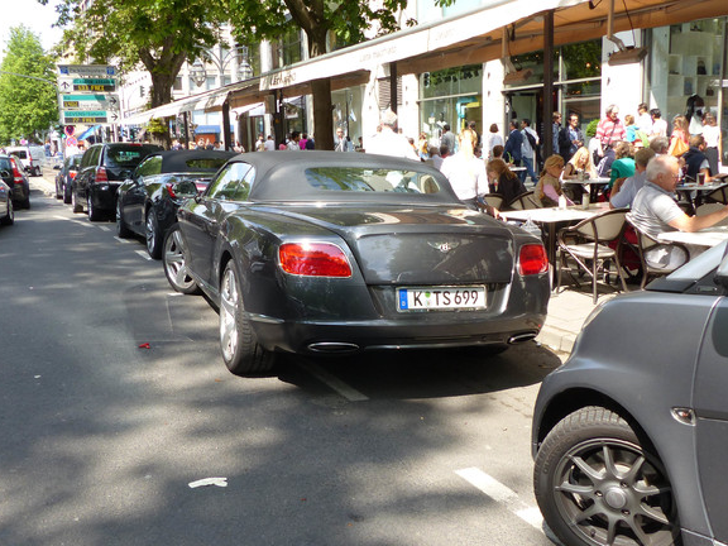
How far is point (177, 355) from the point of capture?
5859 millimetres

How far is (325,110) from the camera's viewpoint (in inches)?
599

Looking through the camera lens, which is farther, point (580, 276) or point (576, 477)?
point (580, 276)

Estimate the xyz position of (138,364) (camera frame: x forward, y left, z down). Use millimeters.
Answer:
(5617, 1595, 648)

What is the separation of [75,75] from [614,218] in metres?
36.9

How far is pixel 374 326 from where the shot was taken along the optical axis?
4.43 m

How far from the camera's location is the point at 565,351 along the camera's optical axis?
235 inches

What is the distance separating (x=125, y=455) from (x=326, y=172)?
8.93 ft

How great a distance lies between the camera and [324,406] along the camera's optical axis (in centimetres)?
471

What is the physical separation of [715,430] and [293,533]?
1.66 meters

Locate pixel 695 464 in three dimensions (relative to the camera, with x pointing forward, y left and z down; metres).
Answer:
(2.38, -0.99, 0.57)

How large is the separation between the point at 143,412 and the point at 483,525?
2.25 meters

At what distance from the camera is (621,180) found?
9.28 m

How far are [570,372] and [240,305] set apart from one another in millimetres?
2594

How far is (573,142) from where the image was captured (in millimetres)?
17328

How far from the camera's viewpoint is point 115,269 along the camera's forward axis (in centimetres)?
981

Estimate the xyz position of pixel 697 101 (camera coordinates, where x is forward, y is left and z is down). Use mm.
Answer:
(16016, -6714, -3452)

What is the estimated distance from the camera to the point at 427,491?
11.7 ft

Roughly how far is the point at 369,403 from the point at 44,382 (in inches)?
84.9

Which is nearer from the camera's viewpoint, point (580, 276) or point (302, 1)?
point (580, 276)

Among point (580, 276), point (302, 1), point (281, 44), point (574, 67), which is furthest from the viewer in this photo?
point (281, 44)

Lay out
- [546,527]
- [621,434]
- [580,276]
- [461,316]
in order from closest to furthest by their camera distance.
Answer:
[621,434]
[546,527]
[461,316]
[580,276]
